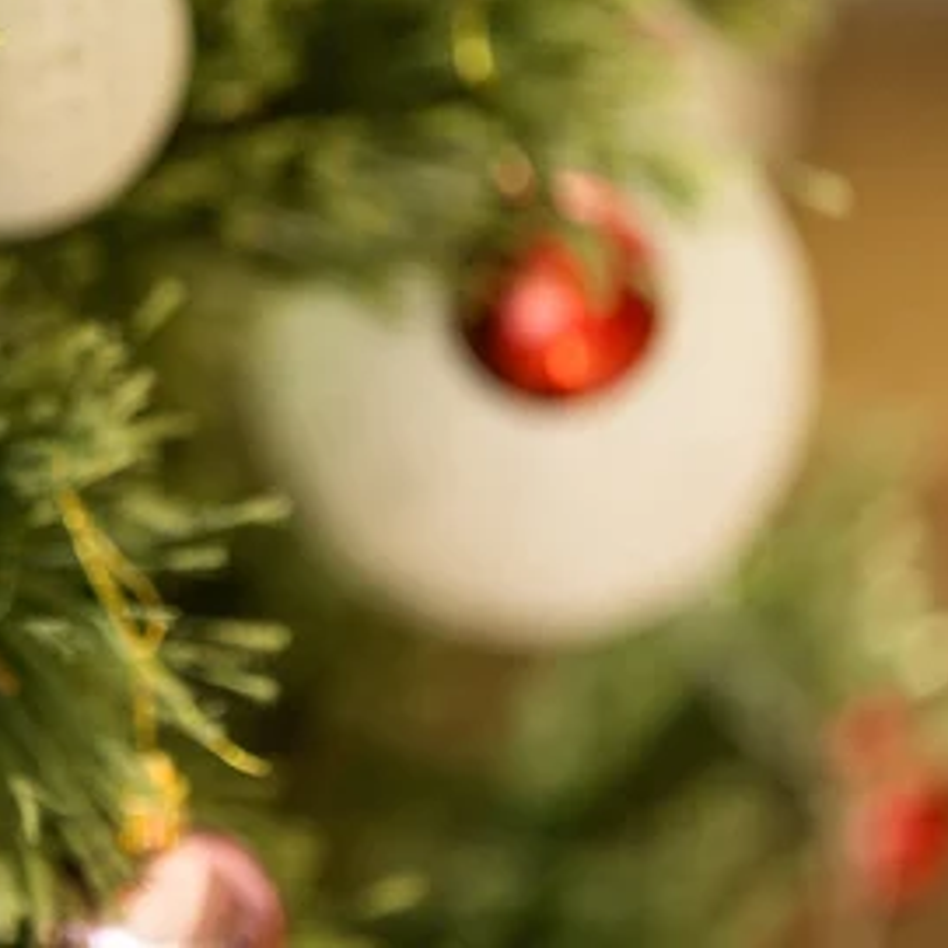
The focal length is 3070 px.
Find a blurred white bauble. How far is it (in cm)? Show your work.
Position in the image: (543, 463)
Endpoints: (299, 498), (809, 386)
Size in the image = √((809 - 299)² + (498 - 386)²) = 522 px
Actual size ≈ 11.3 cm
Depth = focal length × actual size / size in the image = 3070 × 11.3 / 522 = 66.5 cm
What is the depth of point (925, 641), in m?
0.810
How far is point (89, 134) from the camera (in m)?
0.504
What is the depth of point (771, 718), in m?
0.803
